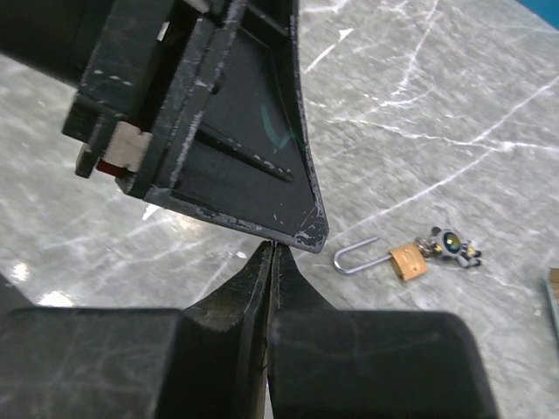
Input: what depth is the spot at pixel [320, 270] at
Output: 0.308 m
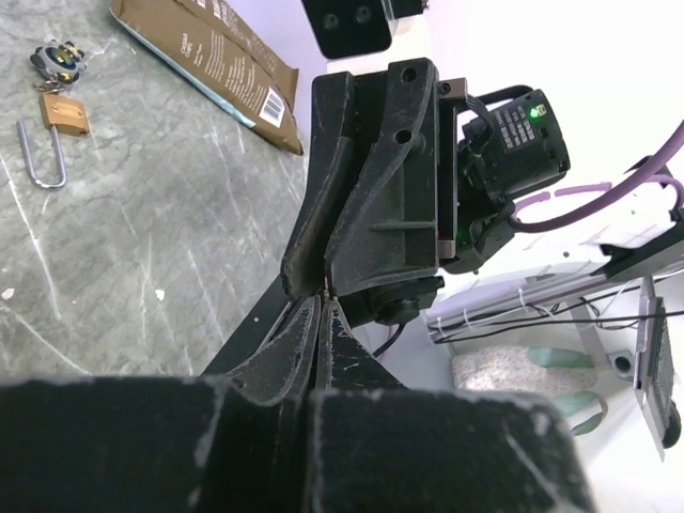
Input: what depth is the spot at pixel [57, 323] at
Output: 0.272 m
